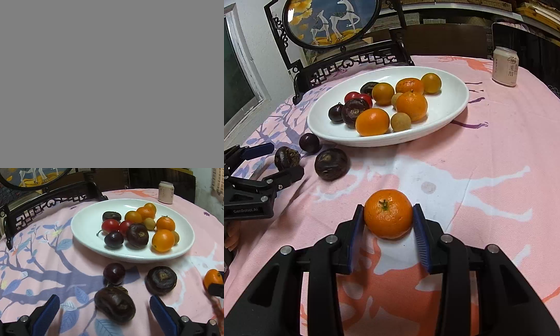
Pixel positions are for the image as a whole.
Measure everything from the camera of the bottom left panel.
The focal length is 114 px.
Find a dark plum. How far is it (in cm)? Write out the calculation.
Pixel: (114, 273)
Edge pixels: (103, 274), (125, 274)
Apparent span = 125 − 103 = 22 px
Physical span ≈ 2.7 cm
Distance = focal length × physical span / apparent span = 114 × 2.7 / 22 = 14.0 cm
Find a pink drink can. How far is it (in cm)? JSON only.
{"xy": [165, 193], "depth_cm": 32.9}
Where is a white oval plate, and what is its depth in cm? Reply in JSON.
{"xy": [85, 223], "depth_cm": 23.7}
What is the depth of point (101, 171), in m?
0.813
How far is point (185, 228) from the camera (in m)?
0.190
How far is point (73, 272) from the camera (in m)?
0.167
